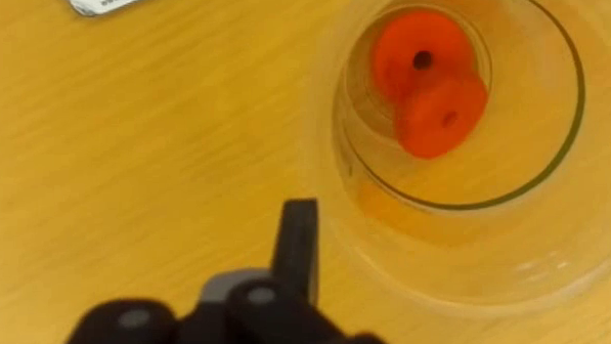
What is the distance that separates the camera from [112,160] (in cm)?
28.4

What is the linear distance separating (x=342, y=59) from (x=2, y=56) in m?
0.12

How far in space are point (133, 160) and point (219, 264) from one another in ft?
0.17

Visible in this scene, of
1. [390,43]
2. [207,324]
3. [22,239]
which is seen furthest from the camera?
[22,239]

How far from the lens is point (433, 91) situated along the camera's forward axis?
270 millimetres

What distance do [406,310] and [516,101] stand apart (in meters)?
0.10

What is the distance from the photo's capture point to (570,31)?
0.28 meters

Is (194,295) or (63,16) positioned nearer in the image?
(63,16)

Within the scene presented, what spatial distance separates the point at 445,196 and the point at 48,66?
156mm

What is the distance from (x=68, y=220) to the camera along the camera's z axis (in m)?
0.29

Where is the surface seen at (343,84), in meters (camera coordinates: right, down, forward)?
(0.014, -0.033, 0.281)

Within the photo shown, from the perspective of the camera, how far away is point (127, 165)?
0.936 feet

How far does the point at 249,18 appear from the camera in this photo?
27.3cm

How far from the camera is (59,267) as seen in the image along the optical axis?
0.29 meters

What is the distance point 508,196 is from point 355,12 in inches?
3.78

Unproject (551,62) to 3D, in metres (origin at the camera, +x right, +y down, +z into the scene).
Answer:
(0.095, -0.042, 0.283)

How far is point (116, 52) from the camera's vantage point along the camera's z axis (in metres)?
0.27

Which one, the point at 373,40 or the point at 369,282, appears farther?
the point at 369,282

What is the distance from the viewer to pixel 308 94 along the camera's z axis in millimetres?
280

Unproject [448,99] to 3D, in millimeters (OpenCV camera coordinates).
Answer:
(53, -27, 272)

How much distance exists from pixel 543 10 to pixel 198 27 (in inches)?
5.11

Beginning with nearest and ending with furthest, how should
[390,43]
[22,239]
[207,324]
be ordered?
[207,324] < [390,43] < [22,239]
